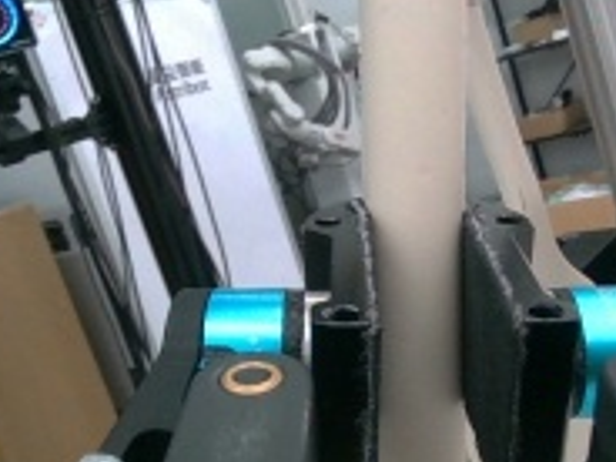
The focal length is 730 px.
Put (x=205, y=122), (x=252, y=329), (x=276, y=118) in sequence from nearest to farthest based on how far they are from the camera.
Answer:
(x=252, y=329), (x=205, y=122), (x=276, y=118)

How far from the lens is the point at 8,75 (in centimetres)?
127.6

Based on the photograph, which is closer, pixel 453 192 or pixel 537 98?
pixel 453 192

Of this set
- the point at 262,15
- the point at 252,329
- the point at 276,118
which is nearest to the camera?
the point at 252,329

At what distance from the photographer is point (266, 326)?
84 millimetres

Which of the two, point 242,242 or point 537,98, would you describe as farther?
point 537,98

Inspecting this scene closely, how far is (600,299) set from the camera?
82mm

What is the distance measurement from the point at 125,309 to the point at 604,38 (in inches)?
52.44

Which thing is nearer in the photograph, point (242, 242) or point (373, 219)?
point (373, 219)

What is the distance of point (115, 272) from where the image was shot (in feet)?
4.744

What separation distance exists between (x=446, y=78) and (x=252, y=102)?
275.7 centimetres

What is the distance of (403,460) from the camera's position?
0.357ft

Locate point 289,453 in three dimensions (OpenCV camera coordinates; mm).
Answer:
(-1, 18, 58)

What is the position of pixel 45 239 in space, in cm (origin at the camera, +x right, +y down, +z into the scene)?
(-73.5, 2.3, 207.2)

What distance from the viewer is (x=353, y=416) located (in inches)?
3.12

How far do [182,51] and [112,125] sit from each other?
97.7 centimetres

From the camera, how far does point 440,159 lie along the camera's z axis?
0.327 ft

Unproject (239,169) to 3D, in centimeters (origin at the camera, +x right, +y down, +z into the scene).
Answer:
(-23.4, -21.4, 253.0)

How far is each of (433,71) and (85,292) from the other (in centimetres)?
218.9

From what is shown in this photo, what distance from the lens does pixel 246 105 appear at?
8.495 feet

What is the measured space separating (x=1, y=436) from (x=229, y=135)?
117.3 cm

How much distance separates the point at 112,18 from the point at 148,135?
9.29 inches

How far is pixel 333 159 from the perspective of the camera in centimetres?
299.8
